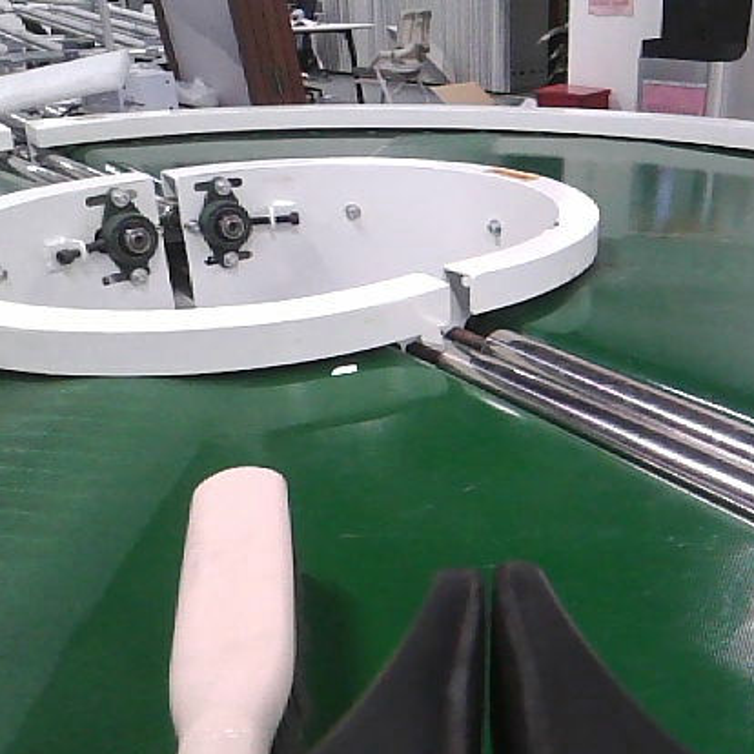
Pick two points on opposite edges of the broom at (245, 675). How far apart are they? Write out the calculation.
True span ≈ 3.8 cm
Edges: (170, 666), (293, 681)
Span in the image = √((293 − 170)² + (681 − 666)²) = 124 px
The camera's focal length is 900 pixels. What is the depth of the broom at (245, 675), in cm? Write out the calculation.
Depth = focal length × true span / span in the image = 900 × 3.8 / 124 = 27.6 cm
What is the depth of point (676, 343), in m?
0.66
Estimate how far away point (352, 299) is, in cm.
63.2
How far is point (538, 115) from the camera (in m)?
1.61
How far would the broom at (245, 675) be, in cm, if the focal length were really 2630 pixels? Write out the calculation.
Depth = focal length × true span / span in the image = 2630 × 3.8 / 124 = 80.6 cm
